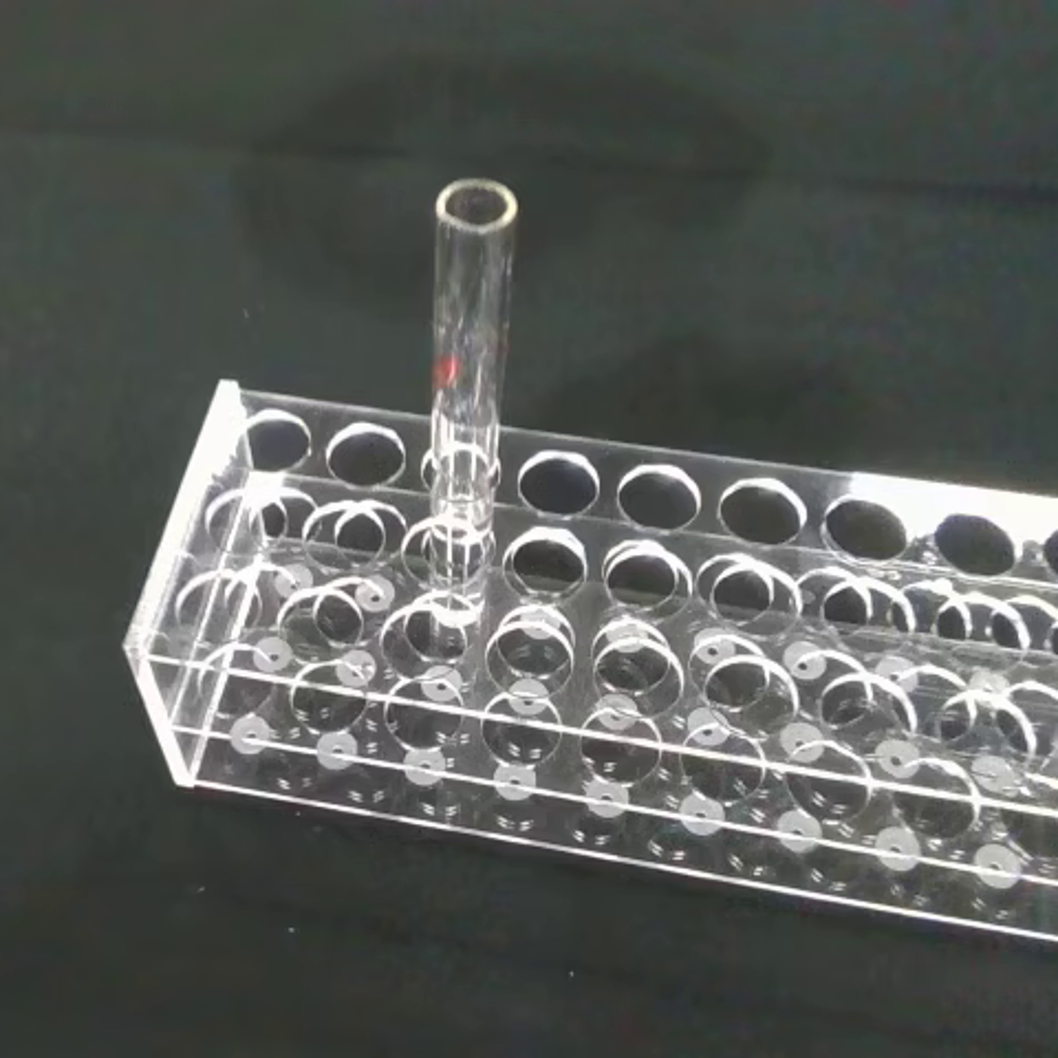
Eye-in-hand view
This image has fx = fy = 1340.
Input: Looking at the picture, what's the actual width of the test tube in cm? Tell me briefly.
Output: roughly 1.6cm
